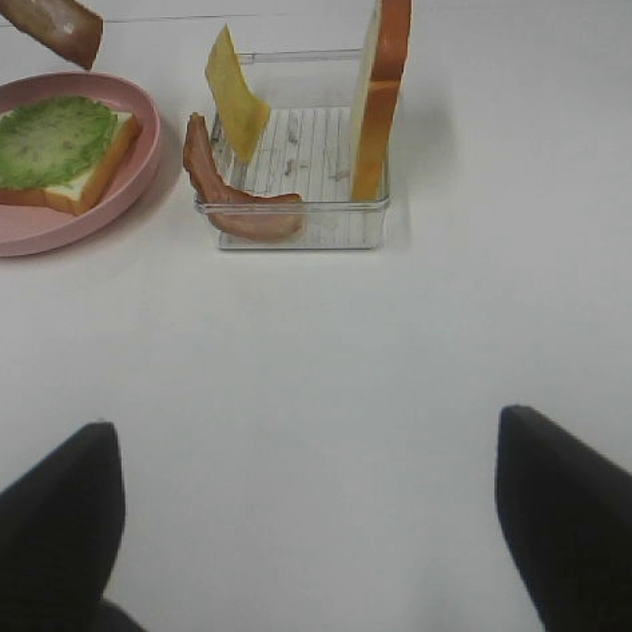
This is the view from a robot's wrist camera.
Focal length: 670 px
**Seen from the reverse side of a transparent slide of this photo, which side of the bread slice seen at (72, 198) is the brown bacon strip seen at (265, 227) on: right or left?**
left

**If grasping right here misses the bread slice seen at (72, 198), was the gripper too far to the right or left in the camera view?**
right

